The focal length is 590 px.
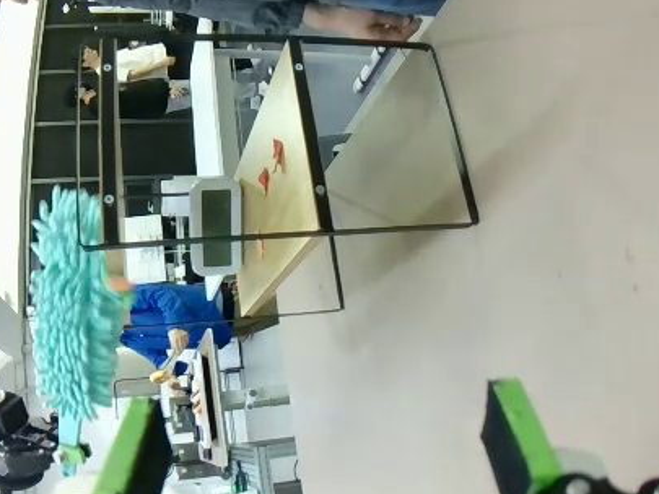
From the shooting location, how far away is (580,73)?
1.302 ft

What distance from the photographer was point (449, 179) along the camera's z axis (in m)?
0.59

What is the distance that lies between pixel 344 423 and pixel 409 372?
10.79 inches

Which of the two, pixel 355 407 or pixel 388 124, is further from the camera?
pixel 355 407

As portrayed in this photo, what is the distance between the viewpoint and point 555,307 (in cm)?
44.6

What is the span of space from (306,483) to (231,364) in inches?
144.89

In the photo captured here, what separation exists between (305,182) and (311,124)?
5.6cm

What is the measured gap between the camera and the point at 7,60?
4.13 m

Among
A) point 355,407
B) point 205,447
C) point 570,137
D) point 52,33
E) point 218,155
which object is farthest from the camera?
point 52,33

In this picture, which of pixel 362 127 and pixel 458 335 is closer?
pixel 458 335

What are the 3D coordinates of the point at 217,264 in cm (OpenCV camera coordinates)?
(-15.7, 2.4, 80.6)

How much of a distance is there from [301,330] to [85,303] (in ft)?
1.93

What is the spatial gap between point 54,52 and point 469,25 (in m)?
4.64

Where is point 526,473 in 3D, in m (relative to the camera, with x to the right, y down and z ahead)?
(0.039, 0.044, 0.105)

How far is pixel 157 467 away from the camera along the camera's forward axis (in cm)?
12.3

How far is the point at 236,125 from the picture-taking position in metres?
2.12

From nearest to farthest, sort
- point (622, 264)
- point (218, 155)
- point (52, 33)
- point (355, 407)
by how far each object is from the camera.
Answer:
point (622, 264), point (355, 407), point (218, 155), point (52, 33)

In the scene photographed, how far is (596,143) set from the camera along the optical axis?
39.0 cm

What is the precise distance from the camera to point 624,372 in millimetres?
374

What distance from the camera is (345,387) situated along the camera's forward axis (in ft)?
2.99

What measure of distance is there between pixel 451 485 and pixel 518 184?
13.52 inches

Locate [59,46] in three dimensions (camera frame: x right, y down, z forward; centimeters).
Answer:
(-221.8, -166.5, 426.7)

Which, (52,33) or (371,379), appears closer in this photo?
(371,379)
